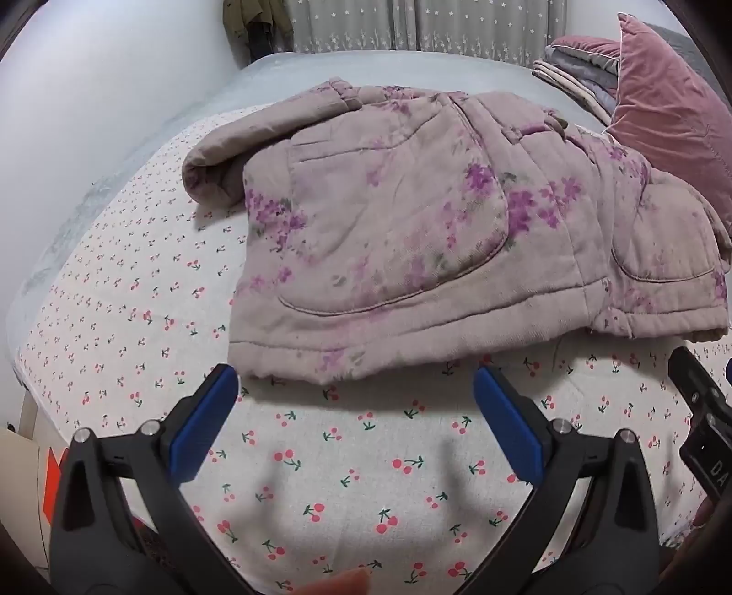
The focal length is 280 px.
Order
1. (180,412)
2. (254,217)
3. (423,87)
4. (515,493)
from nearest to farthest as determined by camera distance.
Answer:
(180,412)
(515,493)
(254,217)
(423,87)

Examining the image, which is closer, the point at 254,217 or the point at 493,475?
the point at 493,475

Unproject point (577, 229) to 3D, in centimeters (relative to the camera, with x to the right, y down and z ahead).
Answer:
(9.6, -2.6, 9.1)

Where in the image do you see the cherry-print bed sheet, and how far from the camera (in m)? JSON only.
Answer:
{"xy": [348, 472], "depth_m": 0.123}

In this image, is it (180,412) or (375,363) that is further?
(375,363)

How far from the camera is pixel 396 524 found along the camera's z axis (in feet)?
0.332

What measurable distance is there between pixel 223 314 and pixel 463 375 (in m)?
0.162

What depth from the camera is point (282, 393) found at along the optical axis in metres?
0.150

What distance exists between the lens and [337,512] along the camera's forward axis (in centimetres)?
10.9

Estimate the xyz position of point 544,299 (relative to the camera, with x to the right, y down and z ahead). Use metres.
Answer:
(0.070, 0.003, 0.087)

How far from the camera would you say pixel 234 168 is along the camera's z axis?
223mm

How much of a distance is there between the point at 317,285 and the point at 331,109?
0.158m

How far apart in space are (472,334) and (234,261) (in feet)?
0.609

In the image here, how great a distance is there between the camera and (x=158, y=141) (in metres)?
0.535

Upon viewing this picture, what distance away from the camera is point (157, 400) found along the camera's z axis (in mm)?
152

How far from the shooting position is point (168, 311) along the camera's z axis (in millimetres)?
199

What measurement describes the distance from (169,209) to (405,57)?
990 millimetres

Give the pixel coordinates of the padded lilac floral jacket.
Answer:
(412,238)

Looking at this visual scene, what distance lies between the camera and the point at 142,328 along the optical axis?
0.193 metres
